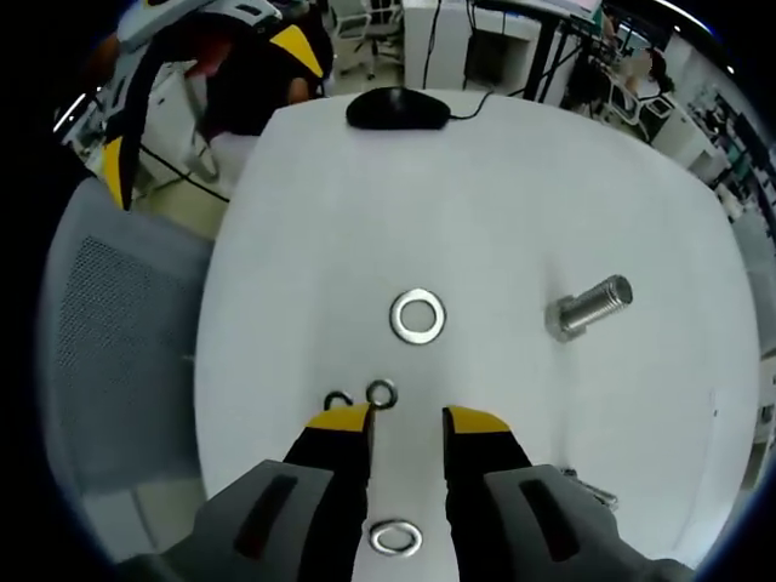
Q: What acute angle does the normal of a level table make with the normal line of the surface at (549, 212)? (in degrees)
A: 0
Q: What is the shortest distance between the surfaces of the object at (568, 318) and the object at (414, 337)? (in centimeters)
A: 7.0
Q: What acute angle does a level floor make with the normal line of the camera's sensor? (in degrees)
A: 69
